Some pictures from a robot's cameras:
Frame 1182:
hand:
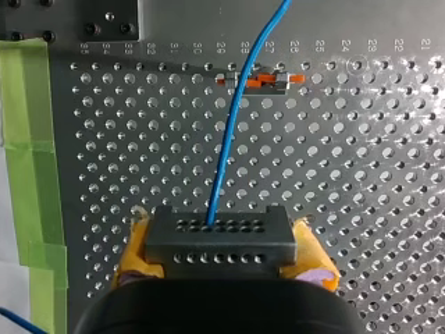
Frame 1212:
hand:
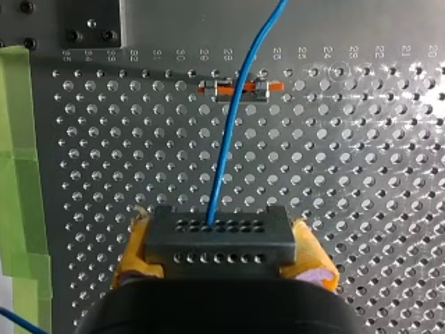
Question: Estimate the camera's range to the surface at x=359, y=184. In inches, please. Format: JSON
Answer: {"result_in": 14.1}

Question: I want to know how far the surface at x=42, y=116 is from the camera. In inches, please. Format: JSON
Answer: {"result_in": 14.7}

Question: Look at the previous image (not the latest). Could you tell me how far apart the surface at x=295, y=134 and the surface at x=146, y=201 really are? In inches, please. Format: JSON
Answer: {"result_in": 5.9}

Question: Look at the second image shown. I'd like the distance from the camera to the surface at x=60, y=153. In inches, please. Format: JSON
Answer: {"result_in": 14.9}

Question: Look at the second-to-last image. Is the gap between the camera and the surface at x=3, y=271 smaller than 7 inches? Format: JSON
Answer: {"result": false}

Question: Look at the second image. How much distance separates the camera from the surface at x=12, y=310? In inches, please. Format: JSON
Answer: {"result_in": 16.4}

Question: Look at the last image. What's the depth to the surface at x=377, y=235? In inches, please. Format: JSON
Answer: {"result_in": 14.5}

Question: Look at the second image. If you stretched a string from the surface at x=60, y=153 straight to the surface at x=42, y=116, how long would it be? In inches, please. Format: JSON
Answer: {"result_in": 1.4}

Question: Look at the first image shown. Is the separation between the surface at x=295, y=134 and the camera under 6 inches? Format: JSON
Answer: {"result": false}

